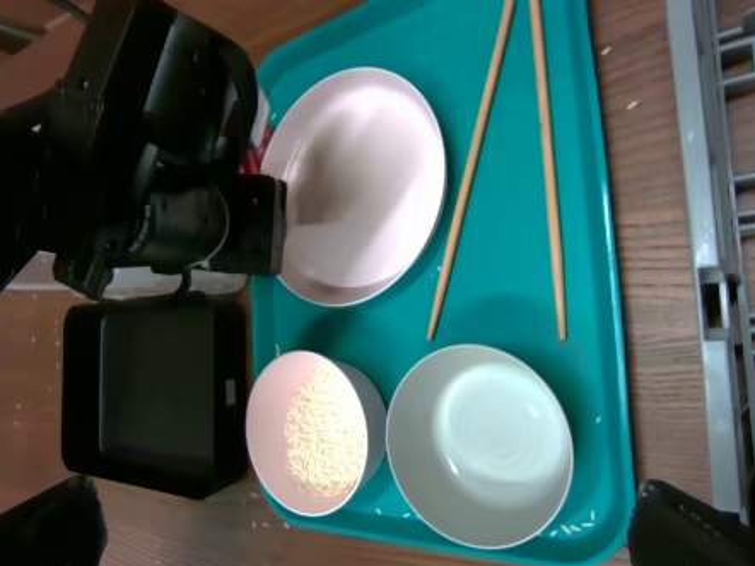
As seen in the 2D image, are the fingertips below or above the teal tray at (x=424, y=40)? below
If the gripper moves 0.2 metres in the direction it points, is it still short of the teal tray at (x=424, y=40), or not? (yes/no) yes
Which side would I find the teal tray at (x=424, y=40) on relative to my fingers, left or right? right
